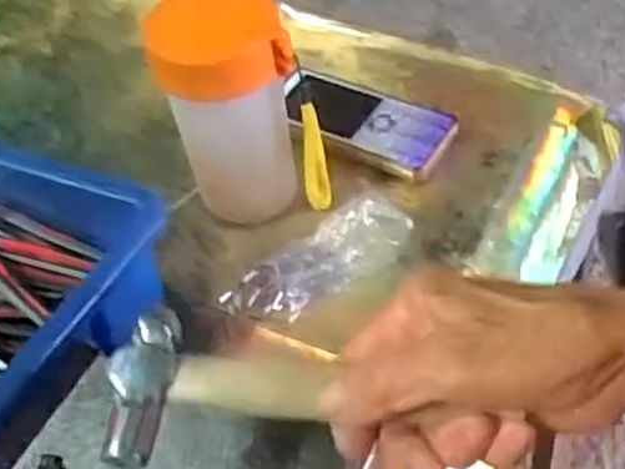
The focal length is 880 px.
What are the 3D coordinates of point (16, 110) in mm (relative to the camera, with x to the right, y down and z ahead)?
(-210, -88, 634)

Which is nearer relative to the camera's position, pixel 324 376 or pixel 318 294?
pixel 324 376

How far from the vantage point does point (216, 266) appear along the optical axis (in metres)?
0.520

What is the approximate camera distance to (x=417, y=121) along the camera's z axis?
1.825 feet

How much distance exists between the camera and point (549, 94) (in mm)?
583

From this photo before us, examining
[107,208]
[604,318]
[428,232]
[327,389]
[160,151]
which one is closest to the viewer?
[604,318]

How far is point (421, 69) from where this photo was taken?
1.987ft

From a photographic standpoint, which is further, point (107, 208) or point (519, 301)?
point (107, 208)

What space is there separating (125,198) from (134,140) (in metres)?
0.147

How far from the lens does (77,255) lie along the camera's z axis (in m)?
0.486

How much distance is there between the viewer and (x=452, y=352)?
28.3 cm

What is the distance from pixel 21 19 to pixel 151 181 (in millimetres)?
222

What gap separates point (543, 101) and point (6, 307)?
1.172 ft

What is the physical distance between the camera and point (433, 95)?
1.940 ft

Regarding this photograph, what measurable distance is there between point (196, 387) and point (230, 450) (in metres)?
0.055

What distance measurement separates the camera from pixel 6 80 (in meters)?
0.654

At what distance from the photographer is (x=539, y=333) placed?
27.7 cm

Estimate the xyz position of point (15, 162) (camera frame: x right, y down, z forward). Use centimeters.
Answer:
(-16.0, -3.9, 48.1)

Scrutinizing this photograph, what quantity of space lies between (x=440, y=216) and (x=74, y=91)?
0.288 metres

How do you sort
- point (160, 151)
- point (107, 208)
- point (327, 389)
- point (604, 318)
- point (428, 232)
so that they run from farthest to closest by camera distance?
1. point (160, 151)
2. point (428, 232)
3. point (107, 208)
4. point (327, 389)
5. point (604, 318)

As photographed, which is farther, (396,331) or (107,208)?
(107,208)

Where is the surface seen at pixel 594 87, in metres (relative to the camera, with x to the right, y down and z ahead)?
(0.478, -0.249, 1.471)

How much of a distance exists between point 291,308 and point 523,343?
0.738 ft
